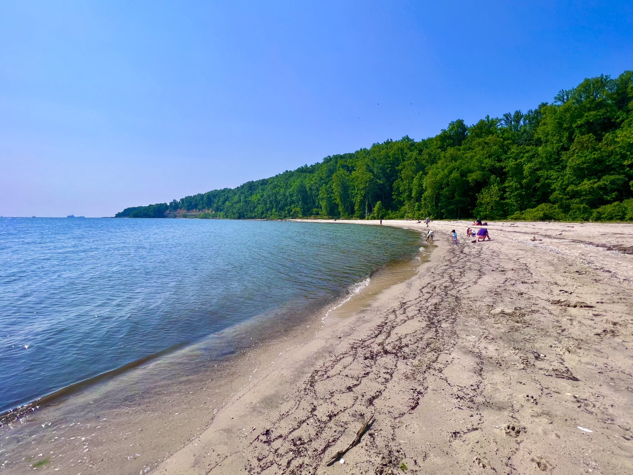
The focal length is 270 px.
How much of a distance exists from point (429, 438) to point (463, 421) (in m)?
0.63

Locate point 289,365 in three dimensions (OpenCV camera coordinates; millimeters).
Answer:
(-628, 2970, 6187)

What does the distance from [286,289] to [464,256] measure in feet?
44.1

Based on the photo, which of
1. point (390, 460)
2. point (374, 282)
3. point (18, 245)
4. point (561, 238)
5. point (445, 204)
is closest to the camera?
point (390, 460)

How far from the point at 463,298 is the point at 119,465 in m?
10.2

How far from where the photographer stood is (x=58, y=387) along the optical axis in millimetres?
5884

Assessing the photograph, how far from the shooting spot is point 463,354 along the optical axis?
19.0ft

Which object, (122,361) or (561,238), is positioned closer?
(122,361)

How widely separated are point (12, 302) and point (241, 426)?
1421 centimetres

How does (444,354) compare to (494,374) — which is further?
(444,354)

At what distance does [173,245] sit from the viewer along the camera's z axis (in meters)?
34.8

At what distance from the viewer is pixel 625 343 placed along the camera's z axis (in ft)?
18.5

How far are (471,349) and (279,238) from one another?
123 feet

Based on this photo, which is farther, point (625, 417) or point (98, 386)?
point (98, 386)

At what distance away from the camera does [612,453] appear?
311 centimetres

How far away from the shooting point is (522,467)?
308 centimetres

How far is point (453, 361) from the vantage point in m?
5.53

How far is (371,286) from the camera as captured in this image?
13469mm

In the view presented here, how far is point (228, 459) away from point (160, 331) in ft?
21.2

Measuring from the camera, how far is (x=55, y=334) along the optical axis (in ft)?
27.9

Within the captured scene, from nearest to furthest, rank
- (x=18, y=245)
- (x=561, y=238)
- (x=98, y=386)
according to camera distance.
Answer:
(x=98, y=386) → (x=561, y=238) → (x=18, y=245)

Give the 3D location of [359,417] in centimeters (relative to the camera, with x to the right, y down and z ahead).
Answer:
(67, 280, 415)

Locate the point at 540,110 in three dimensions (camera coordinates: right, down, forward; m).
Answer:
(63.61, -36.03, 76.23)
